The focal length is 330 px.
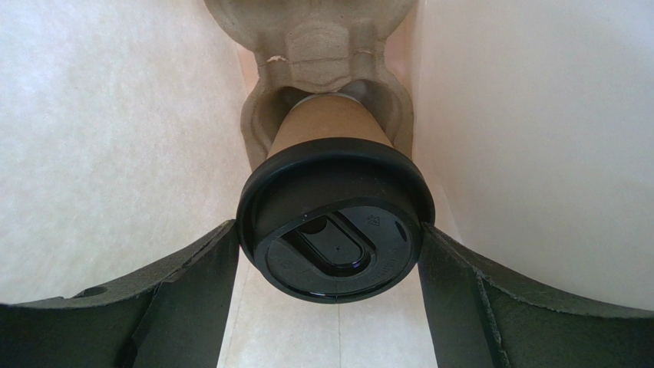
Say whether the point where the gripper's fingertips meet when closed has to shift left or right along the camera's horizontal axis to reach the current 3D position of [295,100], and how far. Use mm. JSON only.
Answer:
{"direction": "left", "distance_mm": 23}

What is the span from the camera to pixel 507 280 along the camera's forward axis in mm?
83

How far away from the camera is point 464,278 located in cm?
9.1

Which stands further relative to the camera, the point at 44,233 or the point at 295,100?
the point at 295,100

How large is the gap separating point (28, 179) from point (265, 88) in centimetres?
12.6

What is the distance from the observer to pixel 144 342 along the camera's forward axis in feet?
0.22

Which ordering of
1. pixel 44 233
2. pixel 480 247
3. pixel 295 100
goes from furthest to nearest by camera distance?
1. pixel 480 247
2. pixel 295 100
3. pixel 44 233

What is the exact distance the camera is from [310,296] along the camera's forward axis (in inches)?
5.72

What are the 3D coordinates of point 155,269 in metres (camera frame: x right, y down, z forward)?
(-0.048, 0.022, 0.089)

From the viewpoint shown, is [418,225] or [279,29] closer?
[418,225]

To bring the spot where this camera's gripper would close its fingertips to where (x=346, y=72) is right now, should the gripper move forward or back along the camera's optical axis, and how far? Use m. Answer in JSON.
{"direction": "forward", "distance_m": 0.054}

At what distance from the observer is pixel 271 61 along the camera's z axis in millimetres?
201

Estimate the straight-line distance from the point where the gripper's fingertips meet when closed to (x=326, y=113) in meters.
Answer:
0.06

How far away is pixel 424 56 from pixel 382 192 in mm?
143

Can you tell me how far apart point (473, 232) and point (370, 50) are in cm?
18.5

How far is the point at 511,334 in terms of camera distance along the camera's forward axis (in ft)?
0.22

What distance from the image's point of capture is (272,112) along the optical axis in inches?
8.68

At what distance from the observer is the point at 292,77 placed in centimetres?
20.4

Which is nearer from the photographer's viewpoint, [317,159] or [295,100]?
[317,159]

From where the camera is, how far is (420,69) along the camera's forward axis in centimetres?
22.9

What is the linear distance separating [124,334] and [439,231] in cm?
10.5

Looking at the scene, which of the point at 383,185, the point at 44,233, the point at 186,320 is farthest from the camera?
the point at 44,233

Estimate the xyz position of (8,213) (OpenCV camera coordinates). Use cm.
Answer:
(-13.5, 1.1, 13.7)

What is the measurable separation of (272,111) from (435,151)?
0.13m

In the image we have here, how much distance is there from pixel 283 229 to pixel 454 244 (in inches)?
2.36

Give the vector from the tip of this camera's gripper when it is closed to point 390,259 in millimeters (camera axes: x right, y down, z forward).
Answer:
(25, 12, -11)

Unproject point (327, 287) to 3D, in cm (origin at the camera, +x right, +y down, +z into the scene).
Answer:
(-0.2, 4.4, 14.5)
